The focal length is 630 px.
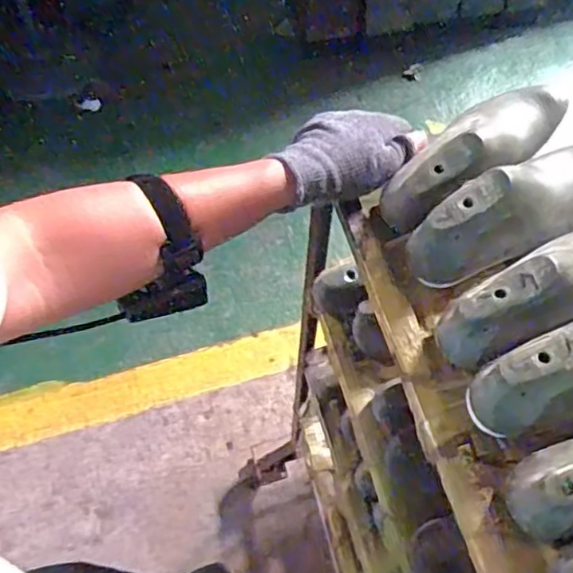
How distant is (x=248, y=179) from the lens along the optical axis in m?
0.524

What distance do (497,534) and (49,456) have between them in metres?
1.277

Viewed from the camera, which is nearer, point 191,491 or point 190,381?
point 191,491

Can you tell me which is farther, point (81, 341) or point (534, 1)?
point (534, 1)

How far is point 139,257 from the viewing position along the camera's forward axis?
1.571ft

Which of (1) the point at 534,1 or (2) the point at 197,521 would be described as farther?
(1) the point at 534,1

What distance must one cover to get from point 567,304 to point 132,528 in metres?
1.212

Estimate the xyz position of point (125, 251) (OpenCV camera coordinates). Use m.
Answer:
(-0.115, -0.026, 0.468)

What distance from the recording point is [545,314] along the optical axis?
46.6cm

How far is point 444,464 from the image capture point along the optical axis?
18.13 inches

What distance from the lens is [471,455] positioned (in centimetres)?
46.2

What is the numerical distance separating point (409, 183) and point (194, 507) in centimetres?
113.5

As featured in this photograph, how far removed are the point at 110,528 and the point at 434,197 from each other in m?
1.191

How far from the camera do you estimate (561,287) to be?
459 millimetres

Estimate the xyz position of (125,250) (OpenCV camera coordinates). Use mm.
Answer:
(-115, -27, 467)

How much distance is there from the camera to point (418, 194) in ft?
1.702

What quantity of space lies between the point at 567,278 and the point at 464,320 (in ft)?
0.287

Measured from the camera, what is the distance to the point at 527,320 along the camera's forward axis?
1.531 ft

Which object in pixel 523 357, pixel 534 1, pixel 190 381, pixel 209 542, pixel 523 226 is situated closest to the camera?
pixel 523 357

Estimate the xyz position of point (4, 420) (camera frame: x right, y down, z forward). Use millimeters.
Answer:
(-658, 312, 1569)

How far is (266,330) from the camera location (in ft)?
5.560

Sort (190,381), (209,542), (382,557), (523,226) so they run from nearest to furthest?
1. (523,226)
2. (382,557)
3. (209,542)
4. (190,381)

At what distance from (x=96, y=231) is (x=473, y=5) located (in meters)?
2.116
